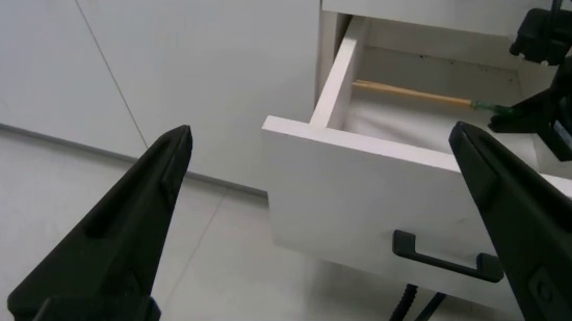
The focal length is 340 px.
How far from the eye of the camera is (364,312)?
0.693m

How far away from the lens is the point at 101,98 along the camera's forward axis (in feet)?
2.299

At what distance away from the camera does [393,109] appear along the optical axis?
1.805 ft

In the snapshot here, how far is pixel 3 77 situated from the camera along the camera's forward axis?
2.497 ft

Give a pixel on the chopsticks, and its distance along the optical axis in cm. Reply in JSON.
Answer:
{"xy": [408, 91], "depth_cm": 55.6}

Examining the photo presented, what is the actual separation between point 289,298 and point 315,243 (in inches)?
13.98

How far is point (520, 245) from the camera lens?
0.088m

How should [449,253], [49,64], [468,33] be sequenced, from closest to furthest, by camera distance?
[449,253]
[468,33]
[49,64]

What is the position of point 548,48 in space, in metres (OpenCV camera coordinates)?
(0.227, -0.097, 0.283)

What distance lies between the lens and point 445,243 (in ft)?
1.087

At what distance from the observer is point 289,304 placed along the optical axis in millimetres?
702

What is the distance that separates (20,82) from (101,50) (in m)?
0.298

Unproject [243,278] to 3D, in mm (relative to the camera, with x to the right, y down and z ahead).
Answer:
(-89, 254, 736)

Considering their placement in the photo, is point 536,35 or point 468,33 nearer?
point 536,35

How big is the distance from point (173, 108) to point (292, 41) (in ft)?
0.970

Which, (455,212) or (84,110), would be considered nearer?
(455,212)

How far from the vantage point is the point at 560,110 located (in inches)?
12.17

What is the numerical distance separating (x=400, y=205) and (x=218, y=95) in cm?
38.4
